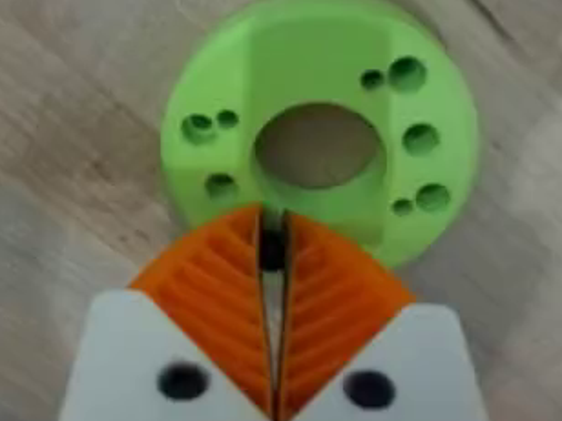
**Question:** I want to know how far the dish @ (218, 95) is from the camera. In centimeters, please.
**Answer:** Roughly 19.4 centimeters

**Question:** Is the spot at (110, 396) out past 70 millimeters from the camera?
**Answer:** Yep

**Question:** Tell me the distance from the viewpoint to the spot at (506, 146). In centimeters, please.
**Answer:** Roughly 20.5 centimeters

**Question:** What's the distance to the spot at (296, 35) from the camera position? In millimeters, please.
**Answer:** Roughly 171 millimeters

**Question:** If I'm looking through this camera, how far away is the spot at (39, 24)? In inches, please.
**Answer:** Roughly 7.3 inches

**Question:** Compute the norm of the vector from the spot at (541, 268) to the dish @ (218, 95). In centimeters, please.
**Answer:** Roughly 12.4 centimeters

